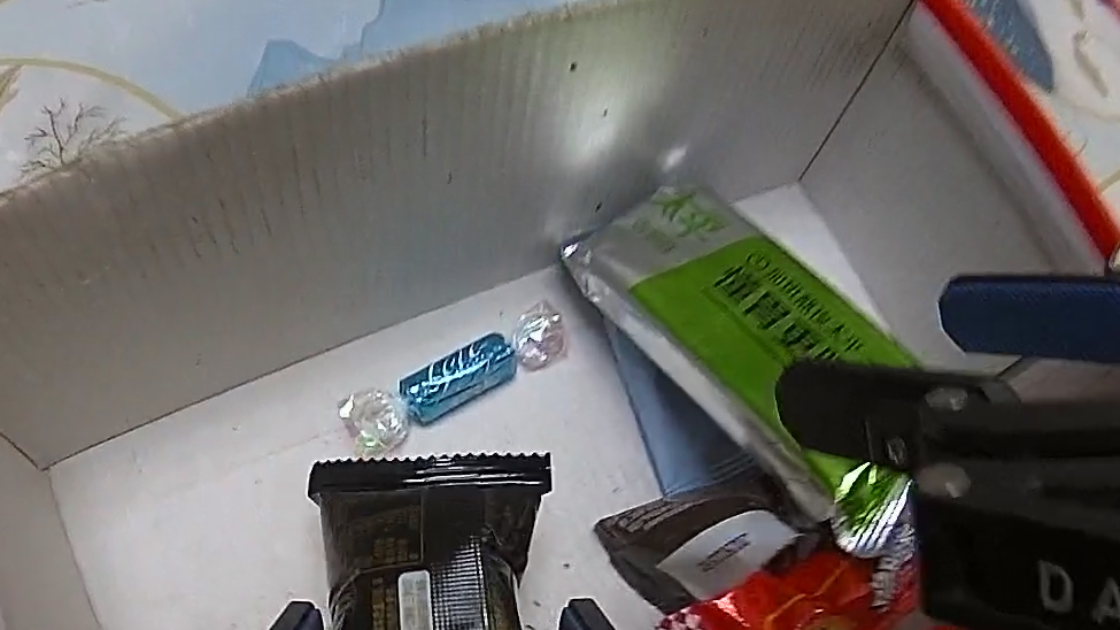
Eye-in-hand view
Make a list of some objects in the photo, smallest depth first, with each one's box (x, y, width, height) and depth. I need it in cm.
green snack packet: [562, 189, 354, 367]; 21.2 cm
blue wrapped candy: [397, 332, 120, 92]; 24.0 cm

